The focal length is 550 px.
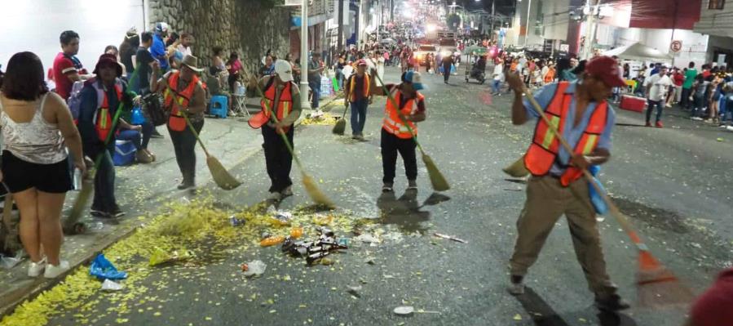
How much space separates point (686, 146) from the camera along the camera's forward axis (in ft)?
40.0

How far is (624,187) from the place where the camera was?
8052 mm

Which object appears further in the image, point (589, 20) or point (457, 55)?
point (457, 55)

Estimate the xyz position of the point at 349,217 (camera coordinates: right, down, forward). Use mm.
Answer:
(-195, 623, 6254)

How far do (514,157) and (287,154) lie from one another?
4.81 m

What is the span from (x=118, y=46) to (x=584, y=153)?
976 centimetres

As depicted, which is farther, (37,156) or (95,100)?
(95,100)

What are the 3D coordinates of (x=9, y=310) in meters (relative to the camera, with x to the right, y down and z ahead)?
(-2.47, 1.02, 3.80)

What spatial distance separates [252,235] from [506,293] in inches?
102

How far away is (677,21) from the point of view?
84.4 ft

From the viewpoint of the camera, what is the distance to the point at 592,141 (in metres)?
3.92

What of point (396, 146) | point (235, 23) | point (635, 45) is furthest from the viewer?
point (635, 45)

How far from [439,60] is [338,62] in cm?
1626

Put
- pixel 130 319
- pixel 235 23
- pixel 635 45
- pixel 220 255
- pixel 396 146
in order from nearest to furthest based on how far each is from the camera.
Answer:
pixel 130 319 < pixel 220 255 < pixel 396 146 < pixel 235 23 < pixel 635 45

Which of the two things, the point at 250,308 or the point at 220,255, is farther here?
the point at 220,255

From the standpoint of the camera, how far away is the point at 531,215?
4.12m

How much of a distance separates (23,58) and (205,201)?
3021 mm

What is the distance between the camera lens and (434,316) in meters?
4.03

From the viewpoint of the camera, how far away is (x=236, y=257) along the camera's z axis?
5.00 metres

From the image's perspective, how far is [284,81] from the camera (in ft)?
21.7

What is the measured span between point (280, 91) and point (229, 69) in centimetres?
802

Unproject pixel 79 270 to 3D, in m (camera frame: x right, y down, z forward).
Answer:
(-2.37, 0.89, 4.54)

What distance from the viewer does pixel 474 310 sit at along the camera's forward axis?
13.6 ft
